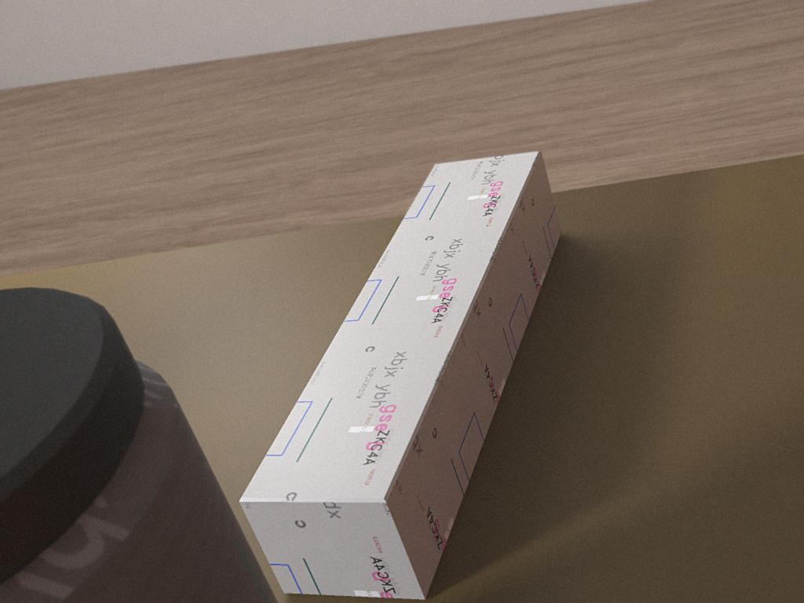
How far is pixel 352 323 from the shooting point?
1.265ft

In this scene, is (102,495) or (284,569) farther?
(284,569)

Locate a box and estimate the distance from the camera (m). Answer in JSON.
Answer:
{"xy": [407, 388], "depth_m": 0.344}

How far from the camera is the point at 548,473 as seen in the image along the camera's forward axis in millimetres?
354

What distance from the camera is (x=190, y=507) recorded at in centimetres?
19.5

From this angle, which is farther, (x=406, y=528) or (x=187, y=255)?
(x=187, y=255)

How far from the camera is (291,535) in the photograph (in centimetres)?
32.5

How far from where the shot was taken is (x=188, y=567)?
0.191m

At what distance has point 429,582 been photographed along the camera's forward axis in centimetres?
32.7

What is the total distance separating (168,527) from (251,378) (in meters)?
0.265

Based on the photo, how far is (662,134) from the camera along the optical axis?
6.523 feet

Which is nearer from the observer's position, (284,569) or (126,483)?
(126,483)

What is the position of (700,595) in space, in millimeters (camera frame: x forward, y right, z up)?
(297, 78, -77)

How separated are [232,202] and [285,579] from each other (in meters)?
2.001

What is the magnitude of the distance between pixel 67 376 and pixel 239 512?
20.7 cm

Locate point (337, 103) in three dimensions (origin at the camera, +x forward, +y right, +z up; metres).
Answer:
(2.595, -0.148, 0.454)

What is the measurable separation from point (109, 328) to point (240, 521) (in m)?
0.194

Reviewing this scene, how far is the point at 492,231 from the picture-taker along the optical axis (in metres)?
0.411
